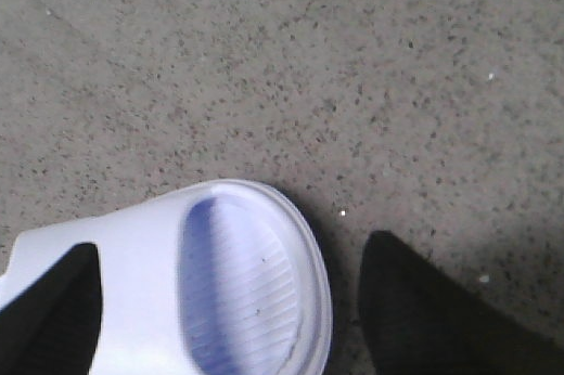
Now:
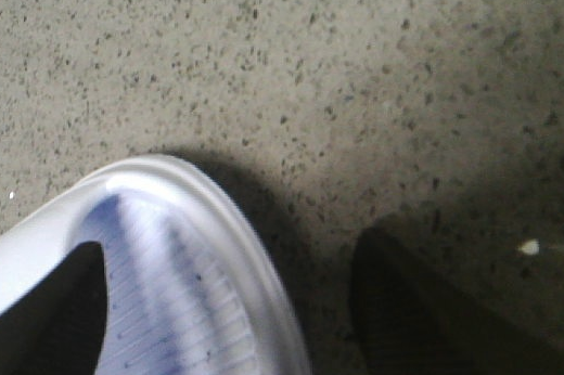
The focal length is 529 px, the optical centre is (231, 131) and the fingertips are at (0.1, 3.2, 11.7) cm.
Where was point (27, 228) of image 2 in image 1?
[152, 204]
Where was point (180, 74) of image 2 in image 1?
[271, 135]
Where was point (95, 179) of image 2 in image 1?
[204, 185]
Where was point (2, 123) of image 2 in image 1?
[120, 143]
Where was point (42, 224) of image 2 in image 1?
[163, 204]
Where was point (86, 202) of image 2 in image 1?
[196, 197]
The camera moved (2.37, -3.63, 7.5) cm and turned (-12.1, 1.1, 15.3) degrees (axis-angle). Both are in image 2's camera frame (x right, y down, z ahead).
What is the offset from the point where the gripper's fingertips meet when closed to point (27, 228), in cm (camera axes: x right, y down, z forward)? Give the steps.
In image 1: (152, 204)
Lens distortion: small
Corrected for the turn = (152, 204) rotated by (12.1, -1.1, -15.3) degrees = (150, 113)
Disparity in x = 150 - 27 = 123 px
Pixels from centre = 150 - 231 = -81 px
Depth = (focal length * move right - pixels from centre * move ahead) / disparity = (529 * 2.37 - (-81) * 7.5) / 123 = (1253.73 - (-607.5)) / 123 = 1861.23 / 123 = 15.1 cm
Right of the camera = (x - centre x) * depth / focal length = (27 - 231) * 15.1 / 529 = -5.8 cm
Down from the camera = (y - centre y) * depth / focal length = (228 - 131) * 15.1 / 529 = 2.8 cm
From the fingertips = (right, down, depth) - fingertips = (-5.8, 2.8, 15.1) - (0.1, 3.2, 11.7) = (-5.9, -0.4, 3.4) cm
If I closed now, would that point be between the fingertips? no
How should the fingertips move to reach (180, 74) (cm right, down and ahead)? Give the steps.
In image 1: (271, 135)
Lens distortion: small
Corrected for the turn = (271, 135) rotated by (12.1, -1.1, -15.3) degrees = (246, 13)
Disparity in x = 246 - 180 = 66 px
Pixels from centre = 246 - 231 = 15 px
Depth = (focal length * move right - pixels from centre * move ahead) / disparity = (529 * 2.37 - 15 * 7.5) / 66 = (1253.73 - 112.5) / 66 = 1141.23 / 66 = 17.3 cm
Right of the camera = (x - centre x) * depth / focal length = (180 - 231) * 17.3 / 529 = -1.7 cm
Down from the camera = (y - centre y) * depth / focal length = (74 - 131) * 17.3 / 529 = -1.9 cm
From the fingertips = (right, down, depth) - fingertips = (-1.7, -1.9, 17.3) - (0.1, 3.2, 11.7) = (-1.8, -5.1, 5.6) cm
If I closed now, would that point be between the fingertips? no
